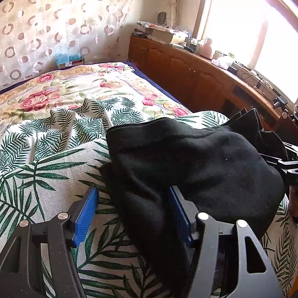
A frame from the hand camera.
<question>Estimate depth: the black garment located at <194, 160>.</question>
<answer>Close to 0.117 meters.</answer>
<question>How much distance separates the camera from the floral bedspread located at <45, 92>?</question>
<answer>Looks like 0.634 meters.</answer>
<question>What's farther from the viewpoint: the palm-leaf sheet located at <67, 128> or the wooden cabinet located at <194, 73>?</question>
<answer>The wooden cabinet is deeper.</answer>
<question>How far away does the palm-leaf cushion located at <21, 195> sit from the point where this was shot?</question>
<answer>About 0.092 meters.</answer>
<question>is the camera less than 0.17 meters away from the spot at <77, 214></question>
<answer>Yep</answer>
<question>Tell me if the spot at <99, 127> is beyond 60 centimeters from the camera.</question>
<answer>Nope</answer>
